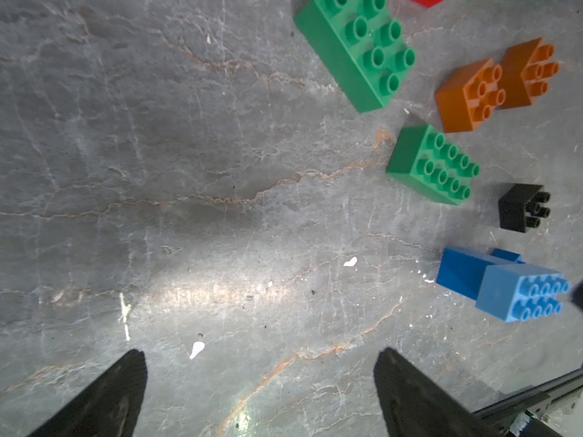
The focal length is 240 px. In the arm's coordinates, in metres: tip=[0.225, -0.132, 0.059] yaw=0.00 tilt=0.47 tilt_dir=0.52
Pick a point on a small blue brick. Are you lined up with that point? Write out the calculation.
Small blue brick: at (520, 288)
Spot straight below the gripper: (221, 293)
Gap right in the image ≈ 0.188 m
Gap up in the image ≈ -0.010 m (as if seen from straight overhead; perspective puts the point's pixel above the landing spot)
Image right, in the arm's axes = (cos(yaw), sin(yaw)) = (cos(0.00), sin(0.00)) = (1.000, 0.000)
Image up, in the arm's axes = (-sin(yaw), cos(yaw)) = (0.000, 1.000)
Move = gap right × image right + gap up × image up = 0.188 × (1.000, 0.000) + (-0.010) × (0.000, 1.000) = (0.188, -0.010) m
Goal = tip + move = (0.225, -0.132) + (0.188, -0.010) = (0.413, -0.142) m
Length of the move = √(0.188² + (-0.010)²) = 0.188 m
Lined up (within 0.02 m)? 0.188 ≥ 0.02, so no
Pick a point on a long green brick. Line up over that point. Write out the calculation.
Long green brick: at (352, 32)
Spot straight below the gripper: (221, 293)
Gap right in the image ≈ 0.061 m
Gap up in the image ≈ 0.124 m
Image right, in the arm's axes = (cos(yaw), sin(yaw)) = (cos(0.00), sin(0.00)) = (1.000, 0.000)
Image up, in the arm's axes = (-sin(yaw), cos(yaw)) = (0.000, 1.000)
Move = gap right × image right + gap up × image up = 0.061 × (1.000, 0.000) + 0.124 × (0.000, 1.000) = (0.061, 0.124) m
Goal = tip + move = (0.225, -0.132) + (0.061, 0.124) = (0.286, -0.008) m
Length of the move = √(0.061² + 0.124²) = 0.138 m
Already lined up (within 0.02 m)? 0.138 ≥ 0.02, so no
